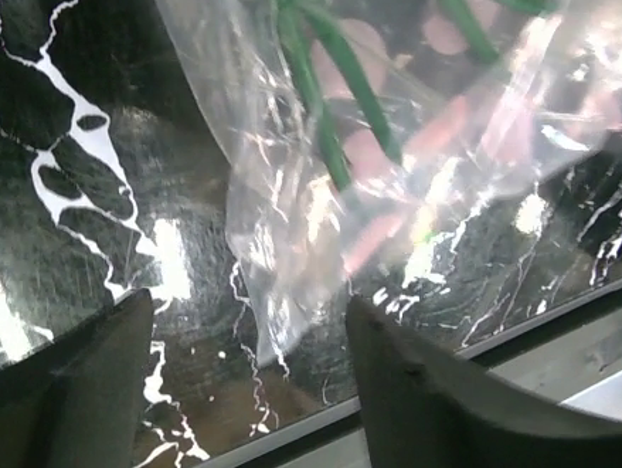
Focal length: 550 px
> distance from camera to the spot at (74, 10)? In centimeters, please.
12.0 centimetres
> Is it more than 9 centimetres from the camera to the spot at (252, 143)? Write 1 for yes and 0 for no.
1
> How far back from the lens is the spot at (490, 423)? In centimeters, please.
6.7 centimetres
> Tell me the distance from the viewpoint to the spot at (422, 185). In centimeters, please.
22.4 centimetres
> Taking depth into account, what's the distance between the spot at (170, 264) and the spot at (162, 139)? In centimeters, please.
4.8 centimetres
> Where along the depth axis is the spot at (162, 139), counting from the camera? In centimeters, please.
15.3 centimetres
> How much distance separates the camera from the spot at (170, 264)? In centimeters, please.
18.3 centimetres
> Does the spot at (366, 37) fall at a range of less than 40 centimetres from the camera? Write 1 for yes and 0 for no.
1
